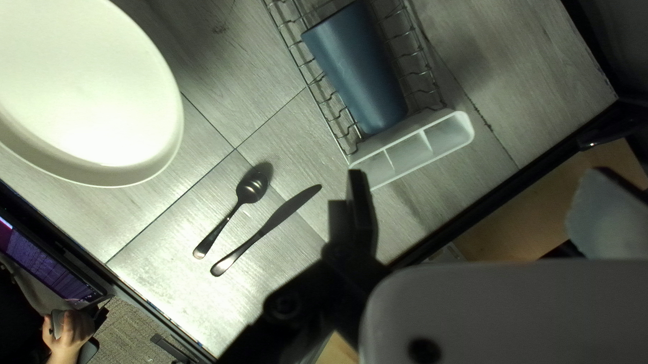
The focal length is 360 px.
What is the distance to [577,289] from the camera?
77 mm

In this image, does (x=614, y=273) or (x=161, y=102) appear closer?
(x=614, y=273)

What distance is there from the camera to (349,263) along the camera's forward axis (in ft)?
0.34

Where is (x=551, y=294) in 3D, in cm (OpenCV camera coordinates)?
(4.8, 2.4, 7.6)

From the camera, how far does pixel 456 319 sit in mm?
72

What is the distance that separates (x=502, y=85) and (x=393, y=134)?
18.6cm

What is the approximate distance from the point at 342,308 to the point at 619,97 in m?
0.61

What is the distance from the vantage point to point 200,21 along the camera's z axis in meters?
0.49

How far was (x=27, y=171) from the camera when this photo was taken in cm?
55.6

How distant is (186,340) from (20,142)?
42.6 cm

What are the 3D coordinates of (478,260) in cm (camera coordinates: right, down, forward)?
(26.5, 13.6, 61.4)

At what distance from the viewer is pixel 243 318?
2.134 ft

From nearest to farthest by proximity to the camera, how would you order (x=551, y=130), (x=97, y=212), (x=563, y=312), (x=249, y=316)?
1. (x=563, y=312)
2. (x=551, y=130)
3. (x=97, y=212)
4. (x=249, y=316)

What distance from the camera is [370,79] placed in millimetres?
428

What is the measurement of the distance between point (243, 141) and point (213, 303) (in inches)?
11.87

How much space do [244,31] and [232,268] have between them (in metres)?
0.38

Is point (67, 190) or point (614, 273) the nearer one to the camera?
point (614, 273)

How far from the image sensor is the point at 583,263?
0.08 metres

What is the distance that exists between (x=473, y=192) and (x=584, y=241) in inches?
17.70

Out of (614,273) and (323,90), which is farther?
(323,90)

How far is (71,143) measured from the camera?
18.01 inches

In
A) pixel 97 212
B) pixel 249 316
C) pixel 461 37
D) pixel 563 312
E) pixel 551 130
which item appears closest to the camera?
pixel 563 312

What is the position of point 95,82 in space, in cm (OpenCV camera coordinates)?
(-25.8, -11.3, 41.8)
